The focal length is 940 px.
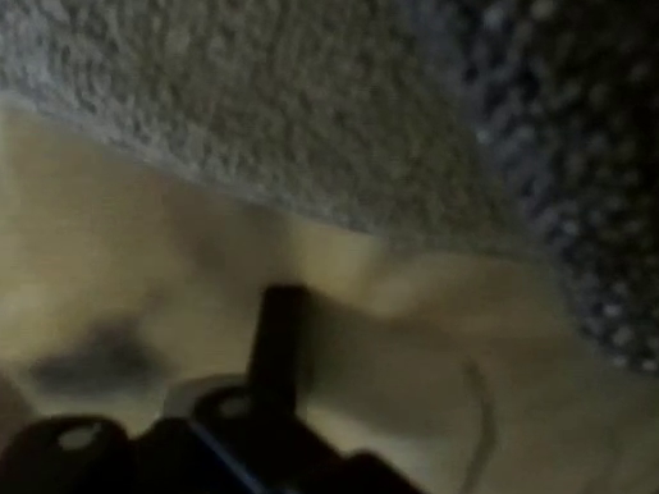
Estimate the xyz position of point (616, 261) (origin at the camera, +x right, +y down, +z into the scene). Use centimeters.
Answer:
(3.1, 0.2, 10.1)

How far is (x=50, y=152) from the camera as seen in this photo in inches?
5.57

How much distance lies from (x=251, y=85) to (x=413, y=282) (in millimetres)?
42

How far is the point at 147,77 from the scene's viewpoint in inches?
4.82

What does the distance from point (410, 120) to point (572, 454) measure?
0.070m

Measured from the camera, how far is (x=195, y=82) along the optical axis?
0.121 metres

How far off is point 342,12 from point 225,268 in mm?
53

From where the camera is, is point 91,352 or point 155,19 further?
point 91,352

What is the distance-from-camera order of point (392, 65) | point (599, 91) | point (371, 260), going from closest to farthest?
point (599, 91) < point (392, 65) < point (371, 260)

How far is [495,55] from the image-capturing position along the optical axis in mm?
87

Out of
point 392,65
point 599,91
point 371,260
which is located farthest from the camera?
point 371,260

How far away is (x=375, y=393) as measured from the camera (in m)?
0.150

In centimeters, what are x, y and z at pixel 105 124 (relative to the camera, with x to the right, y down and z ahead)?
(-3.1, -1.7, 13.2)

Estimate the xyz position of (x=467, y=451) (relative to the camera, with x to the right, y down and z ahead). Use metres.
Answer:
(0.022, 0.033, 0.153)

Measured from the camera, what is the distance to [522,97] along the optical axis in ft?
0.294

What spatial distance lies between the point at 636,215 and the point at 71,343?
95 mm

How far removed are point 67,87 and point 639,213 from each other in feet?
0.253

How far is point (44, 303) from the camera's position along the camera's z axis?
15.1cm

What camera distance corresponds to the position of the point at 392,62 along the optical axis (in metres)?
0.110

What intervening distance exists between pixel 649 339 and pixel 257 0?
6.0cm

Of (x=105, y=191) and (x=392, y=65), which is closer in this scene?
(x=392, y=65)

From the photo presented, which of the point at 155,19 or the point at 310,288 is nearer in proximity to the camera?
the point at 155,19

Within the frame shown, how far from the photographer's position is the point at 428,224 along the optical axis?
5.05 inches
